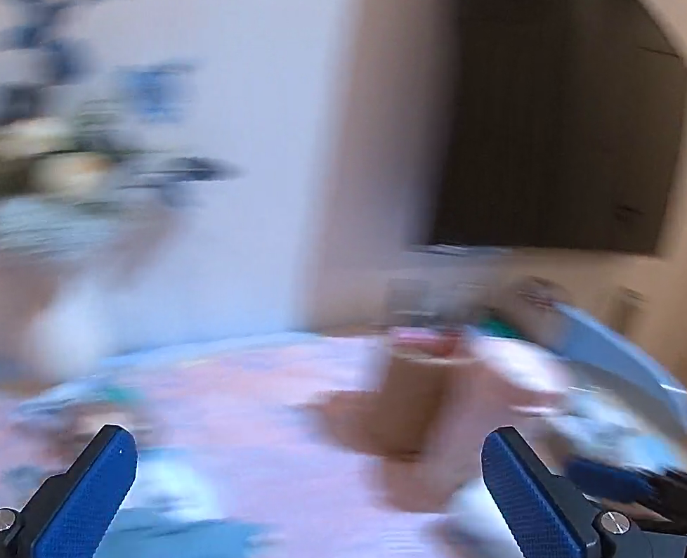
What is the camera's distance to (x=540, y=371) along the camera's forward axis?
0.318 m

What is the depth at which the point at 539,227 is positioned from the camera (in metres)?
0.626

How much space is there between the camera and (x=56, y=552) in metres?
0.056

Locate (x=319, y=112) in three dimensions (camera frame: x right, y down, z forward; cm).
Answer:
(-2.5, -19.8, 48.7)

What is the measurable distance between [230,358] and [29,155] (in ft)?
1.046

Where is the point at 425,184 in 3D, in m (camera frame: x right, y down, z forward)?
(0.096, -0.110, 0.491)

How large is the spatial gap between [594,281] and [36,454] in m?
1.244

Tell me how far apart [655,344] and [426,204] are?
202.6 cm

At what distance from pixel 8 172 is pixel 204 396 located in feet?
0.972

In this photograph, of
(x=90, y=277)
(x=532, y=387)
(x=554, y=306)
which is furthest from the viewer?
(x=554, y=306)

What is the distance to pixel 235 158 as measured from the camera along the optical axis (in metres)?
0.462

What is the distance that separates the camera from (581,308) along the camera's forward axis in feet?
3.543

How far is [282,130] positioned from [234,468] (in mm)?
363

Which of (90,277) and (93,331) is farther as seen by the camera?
(90,277)

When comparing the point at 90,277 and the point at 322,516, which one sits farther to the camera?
the point at 90,277

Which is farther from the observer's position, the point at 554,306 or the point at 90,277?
the point at 554,306

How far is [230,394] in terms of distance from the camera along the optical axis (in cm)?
43.5

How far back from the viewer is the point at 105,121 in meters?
0.335

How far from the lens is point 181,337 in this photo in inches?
20.46

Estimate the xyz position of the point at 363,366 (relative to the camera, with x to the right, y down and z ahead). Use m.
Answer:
(0.026, 0.108, 0.528)

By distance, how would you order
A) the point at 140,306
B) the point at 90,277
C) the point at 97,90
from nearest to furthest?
the point at 97,90, the point at 90,277, the point at 140,306

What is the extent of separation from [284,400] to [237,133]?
296 millimetres

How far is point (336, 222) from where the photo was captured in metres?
0.564
